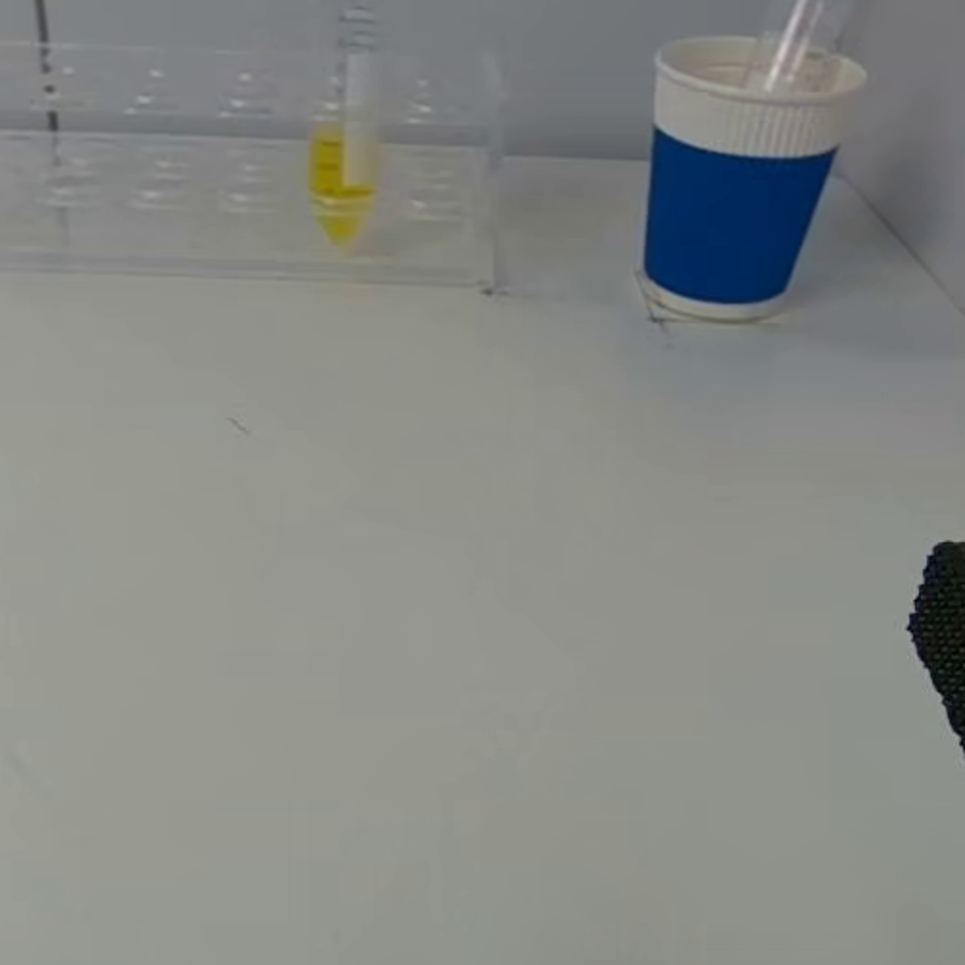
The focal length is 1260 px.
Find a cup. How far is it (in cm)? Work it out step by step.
Position in the image: (744, 133)
Edge pixels: (742, 320), (764, 38)
Size in the image = √((764 − 742)² + (320 − 38)²) = 283 px
True size ≈ 11.0 cm
Depth = focal length × true size / size in the image = 1260 × 11.0 / 283 = 49.0 cm
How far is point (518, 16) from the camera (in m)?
0.628
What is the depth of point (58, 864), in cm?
27.6
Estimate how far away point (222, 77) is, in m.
0.645
